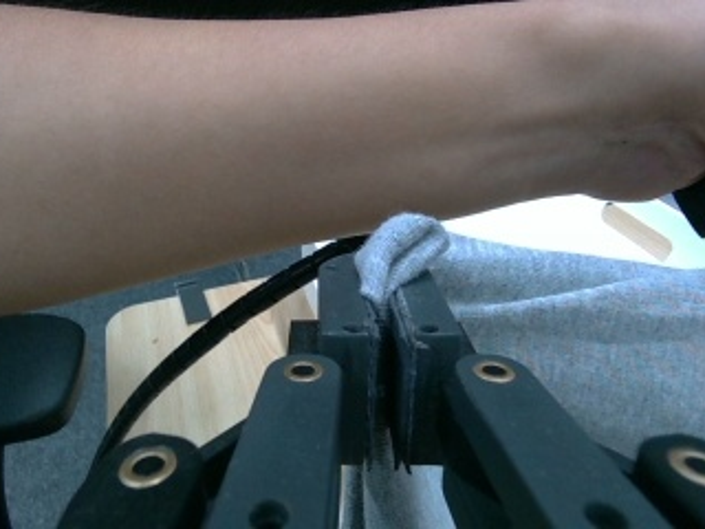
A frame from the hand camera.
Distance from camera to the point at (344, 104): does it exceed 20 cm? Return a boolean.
False

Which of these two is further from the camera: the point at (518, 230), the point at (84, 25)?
The point at (518, 230).

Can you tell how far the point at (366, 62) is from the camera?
12.9 cm.

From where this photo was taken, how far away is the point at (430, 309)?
8.8 cm.

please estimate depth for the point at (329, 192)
14.0 cm.

